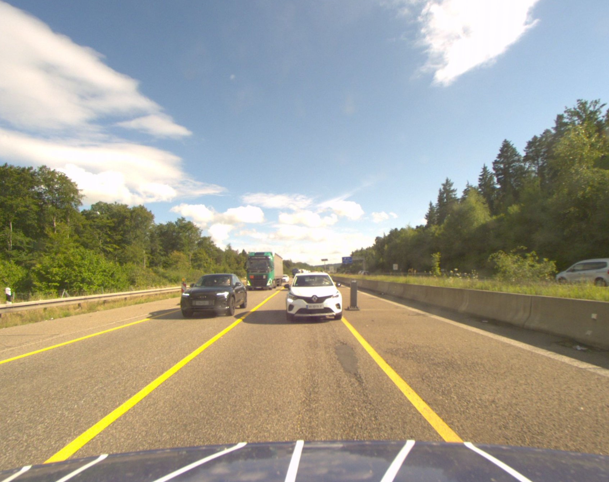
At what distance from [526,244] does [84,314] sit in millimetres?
45853

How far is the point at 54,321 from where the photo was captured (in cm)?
1225

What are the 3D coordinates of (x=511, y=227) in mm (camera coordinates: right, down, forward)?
(27987, -1592, 45247)

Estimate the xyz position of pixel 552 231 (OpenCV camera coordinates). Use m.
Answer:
(27.13, -0.83, 36.62)

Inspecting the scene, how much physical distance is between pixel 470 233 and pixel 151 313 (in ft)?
175

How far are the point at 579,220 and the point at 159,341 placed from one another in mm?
41282

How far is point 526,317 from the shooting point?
8.17m

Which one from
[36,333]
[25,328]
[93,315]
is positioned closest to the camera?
[36,333]

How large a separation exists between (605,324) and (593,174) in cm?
3371

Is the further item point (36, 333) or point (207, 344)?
point (36, 333)

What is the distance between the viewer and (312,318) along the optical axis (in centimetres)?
1148

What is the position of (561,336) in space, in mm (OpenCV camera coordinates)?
(5467, 2063, 6858)

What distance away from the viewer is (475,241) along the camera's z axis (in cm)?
5406

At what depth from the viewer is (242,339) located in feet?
27.0

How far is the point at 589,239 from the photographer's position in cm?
3300

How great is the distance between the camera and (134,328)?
33.9 ft

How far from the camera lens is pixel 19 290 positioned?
2596 cm

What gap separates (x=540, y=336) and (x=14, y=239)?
7560 centimetres

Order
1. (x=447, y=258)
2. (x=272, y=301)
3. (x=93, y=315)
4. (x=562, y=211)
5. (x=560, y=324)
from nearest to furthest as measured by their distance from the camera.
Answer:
1. (x=560, y=324)
2. (x=93, y=315)
3. (x=272, y=301)
4. (x=562, y=211)
5. (x=447, y=258)

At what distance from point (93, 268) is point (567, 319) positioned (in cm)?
3124

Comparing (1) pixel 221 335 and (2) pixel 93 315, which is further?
(2) pixel 93 315

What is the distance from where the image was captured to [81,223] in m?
70.8

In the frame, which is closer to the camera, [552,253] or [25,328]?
[25,328]
